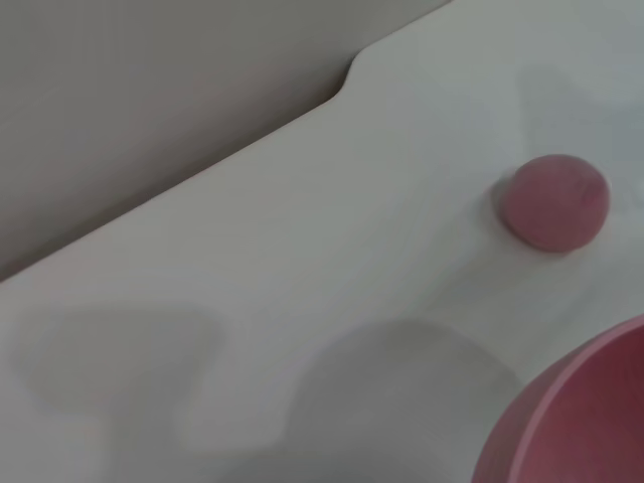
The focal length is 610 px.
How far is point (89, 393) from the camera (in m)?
0.311
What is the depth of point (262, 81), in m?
0.410
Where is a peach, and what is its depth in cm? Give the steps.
Location: (555, 201)
Edge pixels: (516, 237), (596, 168)
Size in the image = √((596 − 516)² + (237 − 168)²) = 106 px
Real size ≈ 6.6 cm
Depth = focal length × real size ÷ size in the image = 610 × 6.6 ÷ 106 = 38.0 cm
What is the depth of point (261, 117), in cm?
44.1
